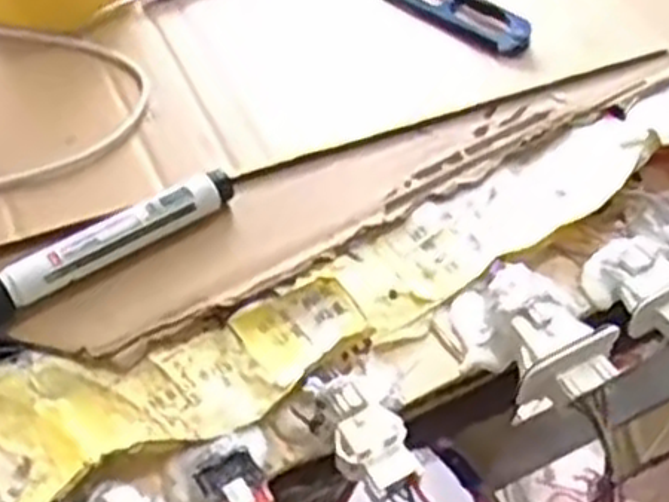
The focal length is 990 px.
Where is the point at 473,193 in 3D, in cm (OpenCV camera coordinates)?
(6.0, -2.5, 43.1)

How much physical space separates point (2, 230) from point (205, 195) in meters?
0.083

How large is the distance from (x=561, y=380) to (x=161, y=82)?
22.6 cm

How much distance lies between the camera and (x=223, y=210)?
1.348 feet

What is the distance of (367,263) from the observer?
40.6cm

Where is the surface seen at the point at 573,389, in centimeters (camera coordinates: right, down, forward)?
(8.8, 5.1, 36.3)

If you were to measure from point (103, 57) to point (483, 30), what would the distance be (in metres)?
0.183

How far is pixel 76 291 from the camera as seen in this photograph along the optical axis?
38.3 centimetres

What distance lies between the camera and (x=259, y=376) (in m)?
0.368

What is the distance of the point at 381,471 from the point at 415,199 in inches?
5.15

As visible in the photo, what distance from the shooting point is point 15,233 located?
0.397 meters

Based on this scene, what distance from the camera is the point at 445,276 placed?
404 millimetres

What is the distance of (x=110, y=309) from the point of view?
381 mm

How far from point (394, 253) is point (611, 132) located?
0.411ft

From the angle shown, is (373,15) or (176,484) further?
(373,15)

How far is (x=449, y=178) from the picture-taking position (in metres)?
0.433

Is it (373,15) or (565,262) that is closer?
(565,262)

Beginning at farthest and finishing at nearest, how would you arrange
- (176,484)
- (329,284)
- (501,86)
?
(501,86), (329,284), (176,484)

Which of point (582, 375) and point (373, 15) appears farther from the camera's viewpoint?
point (373, 15)

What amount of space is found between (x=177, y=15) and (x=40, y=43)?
67mm

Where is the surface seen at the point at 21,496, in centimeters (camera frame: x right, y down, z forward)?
(-10.7, 8.4, 33.7)

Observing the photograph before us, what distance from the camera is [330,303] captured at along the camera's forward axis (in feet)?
1.265

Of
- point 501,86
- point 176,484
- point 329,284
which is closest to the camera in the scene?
point 176,484
